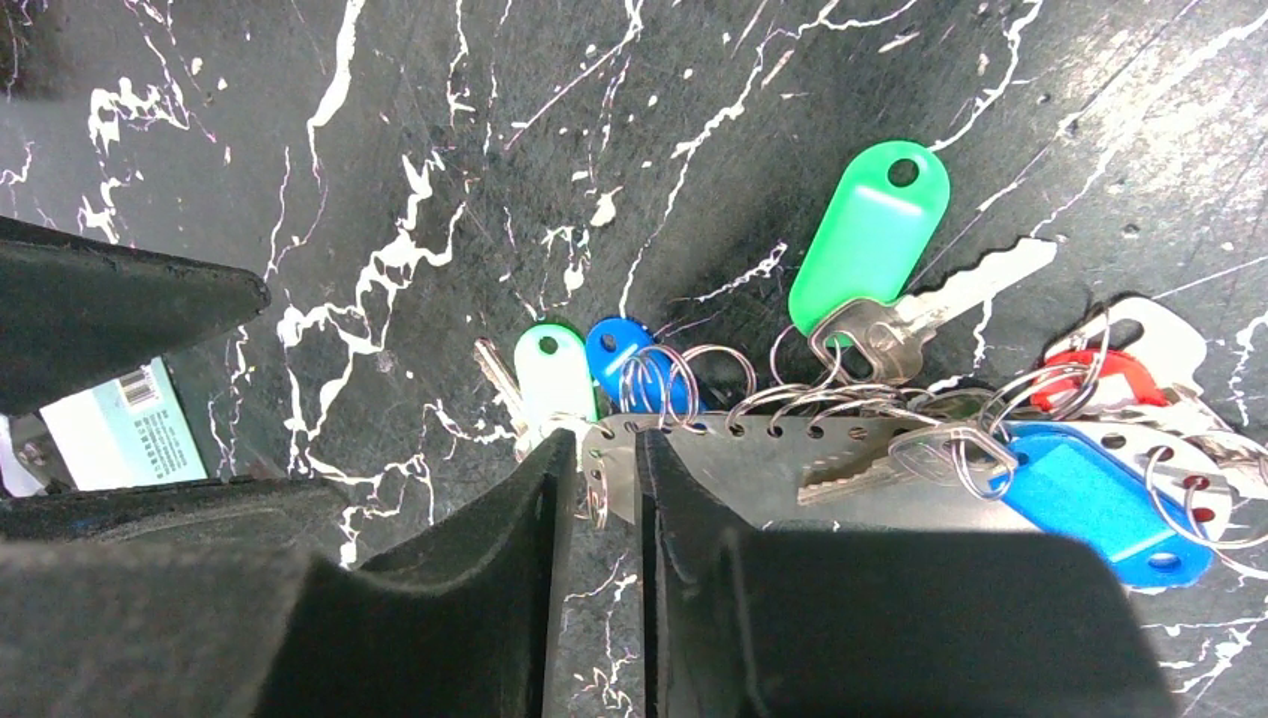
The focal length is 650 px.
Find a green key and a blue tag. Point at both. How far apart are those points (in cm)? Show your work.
Green key: pixel (882, 216), depth ≈ 13.6 cm
Blue tag: pixel (1075, 492), depth ≈ 13.5 cm
Difference in the image plane ≈ 7.1 cm
Depth difference = 13.6 − 13.5 = 0.1 cm
Distance = √(difference in the image plane² + depth difference²) = √(7.1² + 0.1²) = 7.1 cm
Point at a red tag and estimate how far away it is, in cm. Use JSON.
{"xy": [1120, 362], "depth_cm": 12.9}
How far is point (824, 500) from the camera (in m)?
0.166
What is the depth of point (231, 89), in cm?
21.0
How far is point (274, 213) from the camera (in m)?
0.224
